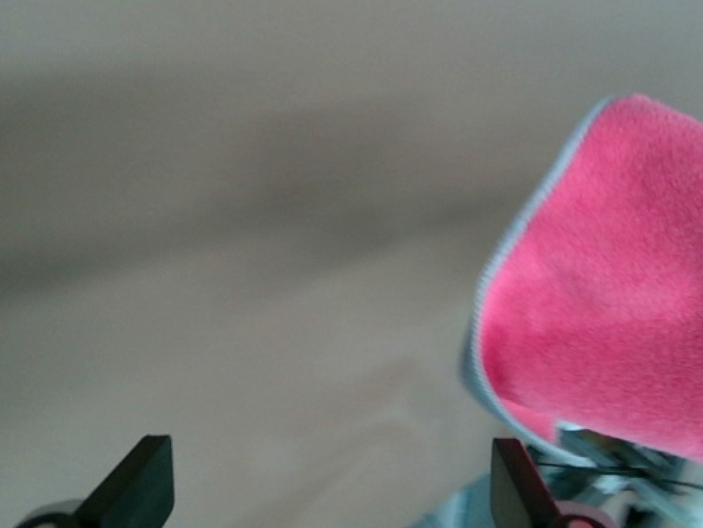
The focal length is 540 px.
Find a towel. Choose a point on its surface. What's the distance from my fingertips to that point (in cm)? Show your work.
Where the fingertips would meet: at (335, 448), depth: about 16.4 cm
Towel: at (641, 315), depth: about 22.0 cm
Ahead = object depth - fingertip depth = 22.0 - 16.4 = 5.6 cm
Right of the fingertips: about 12.2 cm
Down from the fingertips: about -3.3 cm
Total distance = sqrt(ahead^2 + right^2 + down^2) = sqrt(5.6^2 + 12.2^2 + (-3.3)^2) = 13.8 cm
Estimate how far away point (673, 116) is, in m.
0.237
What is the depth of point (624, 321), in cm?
22.2
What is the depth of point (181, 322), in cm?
51.7
